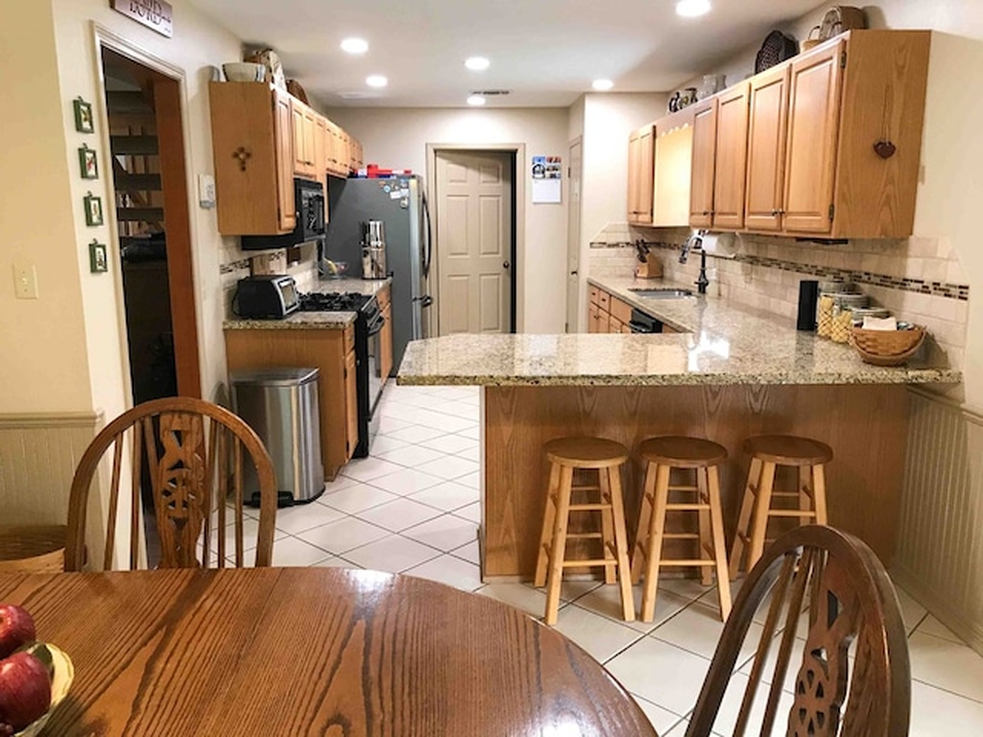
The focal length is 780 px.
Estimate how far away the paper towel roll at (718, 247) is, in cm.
487.9
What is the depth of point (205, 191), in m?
3.77
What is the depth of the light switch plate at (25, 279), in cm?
253.9
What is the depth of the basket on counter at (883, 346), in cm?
269.1
